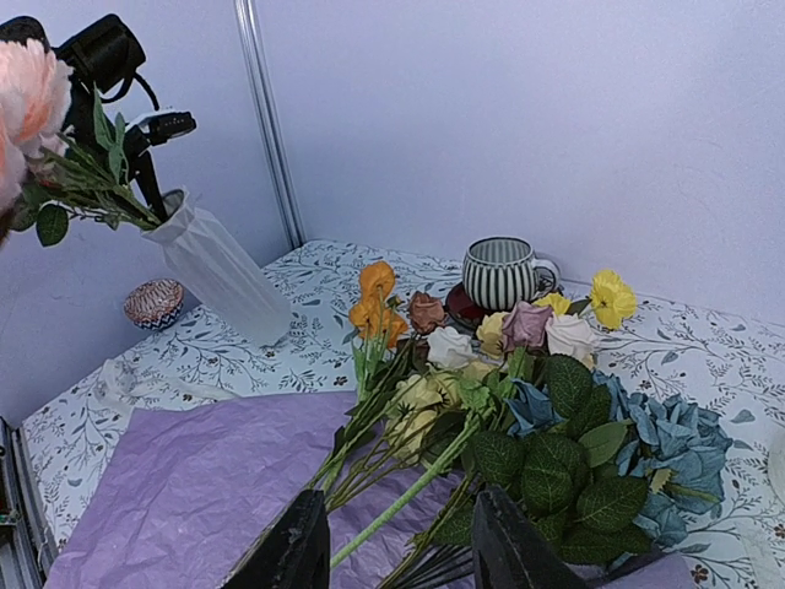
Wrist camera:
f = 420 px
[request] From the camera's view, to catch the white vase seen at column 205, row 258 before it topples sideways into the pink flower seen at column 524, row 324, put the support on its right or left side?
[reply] right
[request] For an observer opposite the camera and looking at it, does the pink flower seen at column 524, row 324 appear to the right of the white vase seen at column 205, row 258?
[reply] no
